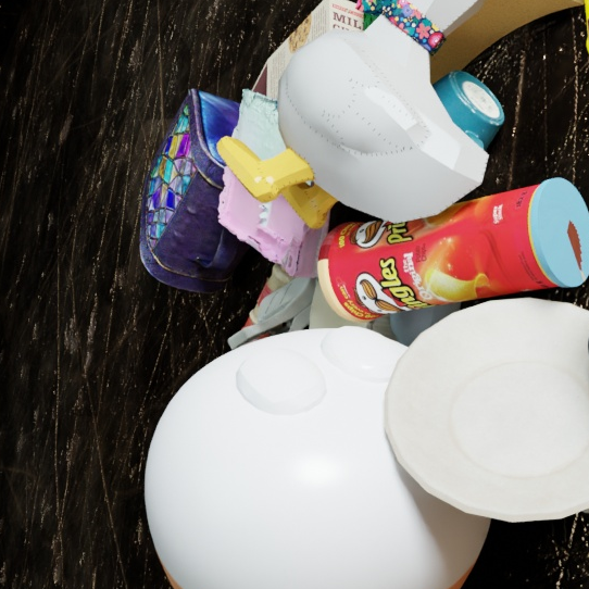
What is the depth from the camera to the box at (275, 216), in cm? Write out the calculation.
Opposite edges: (243, 92), (316, 274)
Actual size parallel to the image plane ≈ 20.5 cm
Size in the image = √((316 - 243)² + (274 - 92)²) = 196 px
Focal length ≈ 1000 px
Depth = focal length × actual size / size in the image = 1000 × 20.5 / 196 = 104.6 cm
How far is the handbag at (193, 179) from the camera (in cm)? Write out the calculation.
Opposite edges: (194, 89), (194, 292)
Actual size parallel to the image plane ≈ 25.7 cm
Size in the image = 292 - 89 = 203 px
Depth = focal length × actual size / size in the image = 1000 × 25.7 / 203 = 126.6 cm
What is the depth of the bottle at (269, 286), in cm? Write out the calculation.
Opposite edges: (276, 265), (241, 333)
Actual size parallel to the image plane ≈ 8.9 cm
Size in the image = √((276 - 241)² + (333 - 265)²) = 76 px
Depth = focal length × actual size / size in the image = 1000 × 8.9 / 76 = 117.1 cm
